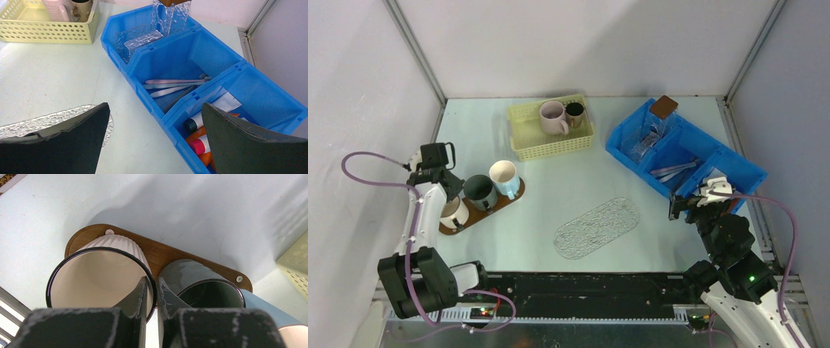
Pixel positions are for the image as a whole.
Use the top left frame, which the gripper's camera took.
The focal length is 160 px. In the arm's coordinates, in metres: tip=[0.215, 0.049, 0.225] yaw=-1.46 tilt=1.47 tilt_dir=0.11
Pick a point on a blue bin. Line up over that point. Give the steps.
Blue bin: at (145, 58)
Where the gripper would land: (149, 153)
Gap right in the image ≈ -0.016 m
Gap up in the image ≈ 0.186 m
Image right, in the arm's axes = (cos(yaw), sin(yaw)) = (cos(-1.46), sin(-1.46)) = (0.111, -0.994)
Image up, in the arm's axes = (-sin(yaw), cos(yaw)) = (0.994, 0.111)
Move = gap right × image right + gap up × image up = -0.016 × (0.111, -0.994) + 0.186 × (0.994, 0.111) = (0.183, 0.037) m
New position = tip + move = (0.215, 0.049) + (0.183, 0.037) = (0.398, 0.086) m
Distance to move = √(0.183² + 0.037²) = 0.187 m
Lined up before moving (within 0.02 m)? 0.187 ≥ 0.02, so no
